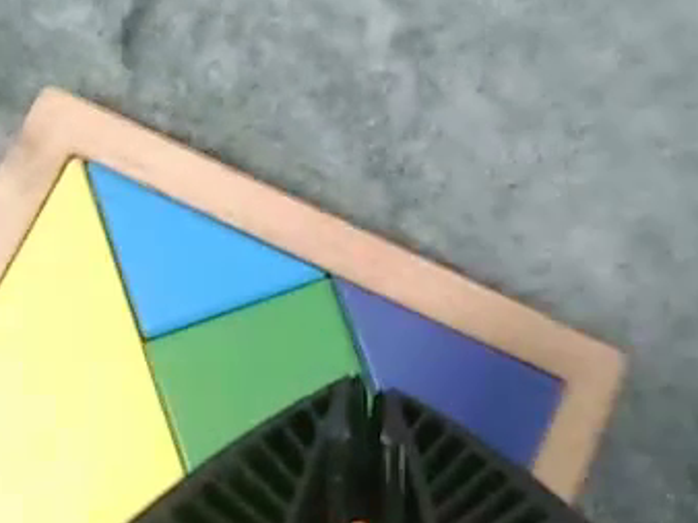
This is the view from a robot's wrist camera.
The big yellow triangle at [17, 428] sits 7 in from the camera.
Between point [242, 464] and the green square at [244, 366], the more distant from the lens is the green square at [244, 366].
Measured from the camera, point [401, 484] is 4 in away.
